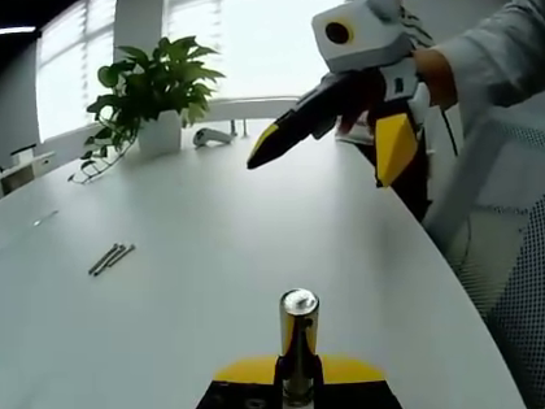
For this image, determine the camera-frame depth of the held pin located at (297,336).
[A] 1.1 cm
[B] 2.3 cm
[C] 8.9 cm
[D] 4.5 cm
C
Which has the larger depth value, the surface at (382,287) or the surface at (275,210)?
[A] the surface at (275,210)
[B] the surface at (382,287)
A
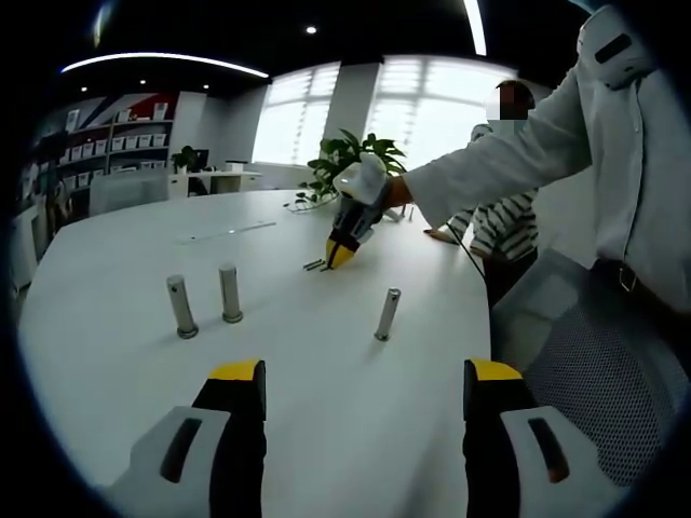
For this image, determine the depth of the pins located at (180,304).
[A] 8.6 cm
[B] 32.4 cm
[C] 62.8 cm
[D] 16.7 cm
D
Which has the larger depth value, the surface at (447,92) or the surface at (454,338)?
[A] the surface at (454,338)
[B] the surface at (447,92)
B
